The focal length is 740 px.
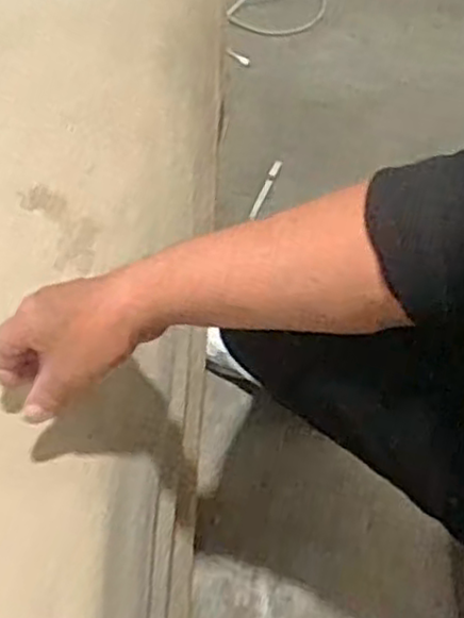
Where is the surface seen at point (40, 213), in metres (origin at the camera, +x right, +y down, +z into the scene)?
(-0.174, -0.090, 0.690)

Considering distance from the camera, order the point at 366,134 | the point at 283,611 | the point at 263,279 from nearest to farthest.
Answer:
the point at 263,279 → the point at 283,611 → the point at 366,134

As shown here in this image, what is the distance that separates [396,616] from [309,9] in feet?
3.223

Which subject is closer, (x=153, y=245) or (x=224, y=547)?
(x=153, y=245)

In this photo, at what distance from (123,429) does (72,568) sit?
10.5cm

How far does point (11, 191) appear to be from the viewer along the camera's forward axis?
703 mm

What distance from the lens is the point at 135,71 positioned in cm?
75.3

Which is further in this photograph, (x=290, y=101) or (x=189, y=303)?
(x=290, y=101)

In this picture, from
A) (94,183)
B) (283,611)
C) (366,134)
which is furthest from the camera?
(366,134)

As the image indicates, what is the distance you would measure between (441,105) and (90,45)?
26.71 inches

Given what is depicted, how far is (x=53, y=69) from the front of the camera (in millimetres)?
748

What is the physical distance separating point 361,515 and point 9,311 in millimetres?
483

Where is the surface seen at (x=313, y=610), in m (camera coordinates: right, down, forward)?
(0.092, 0.323, 0.877)

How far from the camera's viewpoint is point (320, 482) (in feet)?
2.995

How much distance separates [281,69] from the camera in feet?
4.011

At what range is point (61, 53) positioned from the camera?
2.480 feet

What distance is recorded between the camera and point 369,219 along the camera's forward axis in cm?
42.5

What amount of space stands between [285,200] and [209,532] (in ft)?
1.549

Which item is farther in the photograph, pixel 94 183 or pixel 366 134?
pixel 366 134

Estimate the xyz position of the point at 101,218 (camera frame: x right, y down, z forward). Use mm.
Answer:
(-119, -85, 690)

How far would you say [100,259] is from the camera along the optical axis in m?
0.674

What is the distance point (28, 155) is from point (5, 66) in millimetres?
120

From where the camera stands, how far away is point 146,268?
487mm
